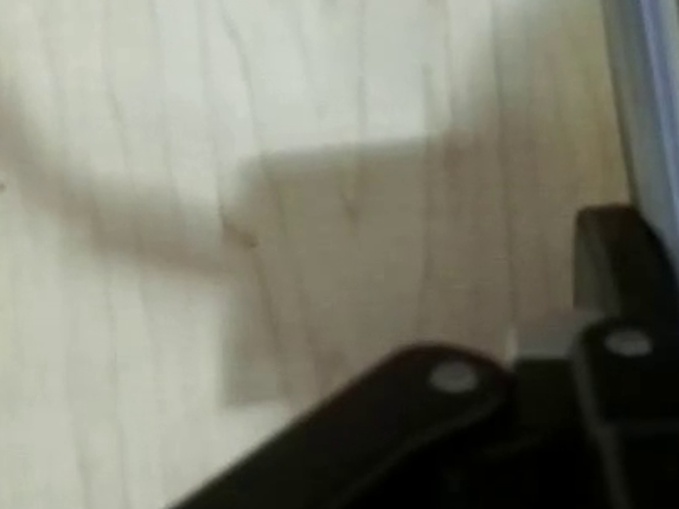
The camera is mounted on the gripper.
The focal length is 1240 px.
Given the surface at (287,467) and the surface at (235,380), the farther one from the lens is the surface at (235,380).
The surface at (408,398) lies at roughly 11.7 centimetres from the camera.
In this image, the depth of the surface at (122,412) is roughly 17.8 centimetres.
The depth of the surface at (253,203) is 18.9 centimetres.
